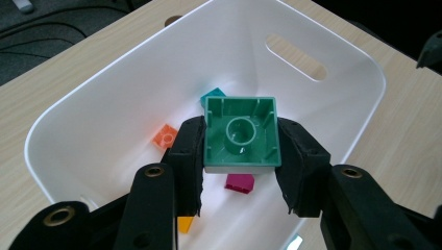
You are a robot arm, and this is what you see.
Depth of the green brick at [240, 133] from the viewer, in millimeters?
Its depth is about 94 mm.
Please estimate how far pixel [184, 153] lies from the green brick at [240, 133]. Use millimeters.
~31 mm
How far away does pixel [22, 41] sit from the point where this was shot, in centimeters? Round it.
I'd say 116 cm.
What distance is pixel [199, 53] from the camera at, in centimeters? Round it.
Maybe 27 cm.
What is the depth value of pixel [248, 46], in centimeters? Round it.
Depth: 30 cm.
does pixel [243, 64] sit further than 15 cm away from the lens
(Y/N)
Y.
